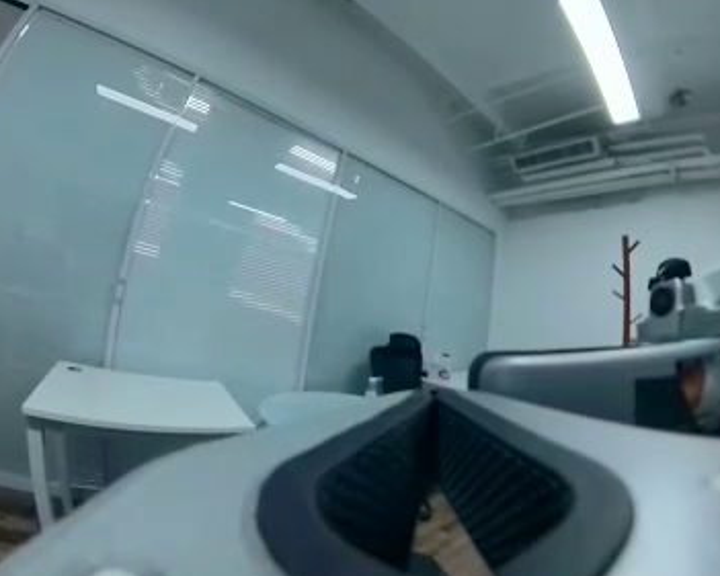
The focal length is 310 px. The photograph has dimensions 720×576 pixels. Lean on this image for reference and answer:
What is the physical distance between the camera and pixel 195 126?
1747 millimetres

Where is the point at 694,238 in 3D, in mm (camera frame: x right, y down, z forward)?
(3390, -387, 2040)

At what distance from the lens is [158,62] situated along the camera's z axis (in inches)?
59.97

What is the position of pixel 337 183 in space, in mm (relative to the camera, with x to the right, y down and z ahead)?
(-194, -827, 2379)

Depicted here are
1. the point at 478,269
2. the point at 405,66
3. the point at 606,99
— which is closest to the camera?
the point at 606,99

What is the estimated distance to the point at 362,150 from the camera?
8.170ft

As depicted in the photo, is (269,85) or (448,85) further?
(448,85)

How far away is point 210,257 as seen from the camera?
188.2cm

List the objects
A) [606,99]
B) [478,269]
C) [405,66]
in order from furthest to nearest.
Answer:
1. [478,269]
2. [405,66]
3. [606,99]

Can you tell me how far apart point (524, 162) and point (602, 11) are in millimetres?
2037

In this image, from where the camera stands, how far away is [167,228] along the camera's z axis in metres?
1.721

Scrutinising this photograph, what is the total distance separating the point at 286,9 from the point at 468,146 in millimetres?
2526

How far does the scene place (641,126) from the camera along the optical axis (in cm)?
202.8

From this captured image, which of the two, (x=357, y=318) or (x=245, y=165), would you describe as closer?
(x=245, y=165)

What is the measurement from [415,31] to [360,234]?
1.852 meters

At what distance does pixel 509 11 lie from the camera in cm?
160.8

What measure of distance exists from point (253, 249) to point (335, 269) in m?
0.648

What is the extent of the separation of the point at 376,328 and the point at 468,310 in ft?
4.443

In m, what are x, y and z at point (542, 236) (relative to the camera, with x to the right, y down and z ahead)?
(2.282, -0.608, 3.411)

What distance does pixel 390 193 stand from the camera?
8.871 ft

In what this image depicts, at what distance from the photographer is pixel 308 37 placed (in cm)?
208.7

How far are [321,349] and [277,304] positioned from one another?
48.0 centimetres

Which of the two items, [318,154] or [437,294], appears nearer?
[318,154]
